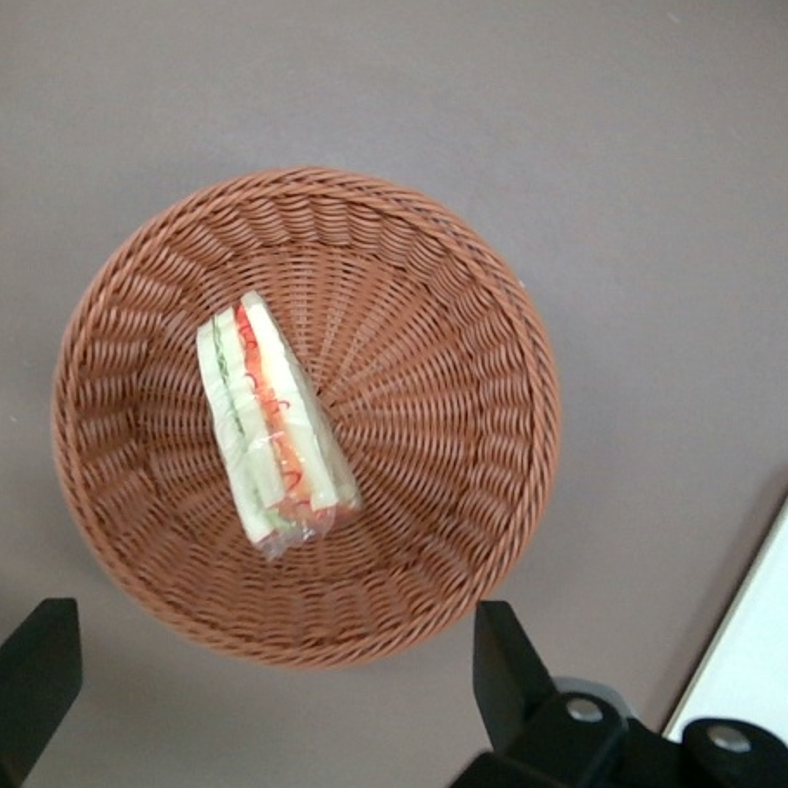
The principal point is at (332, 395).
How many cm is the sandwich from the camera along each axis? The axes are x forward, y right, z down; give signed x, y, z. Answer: (33.9, -3.0, 1.7)
